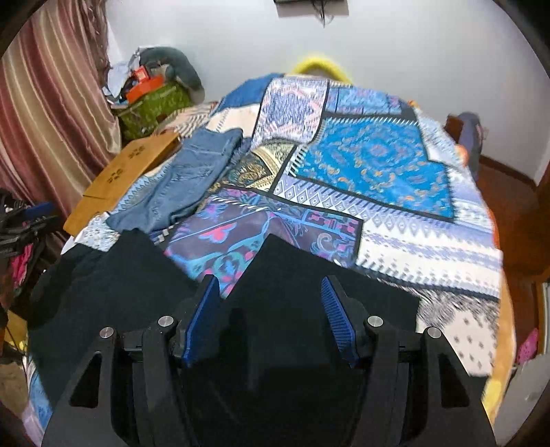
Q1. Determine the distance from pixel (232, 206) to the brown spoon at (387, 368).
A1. This photo doesn't show any brown spoon.

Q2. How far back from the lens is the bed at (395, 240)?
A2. Close to 0.225 m.

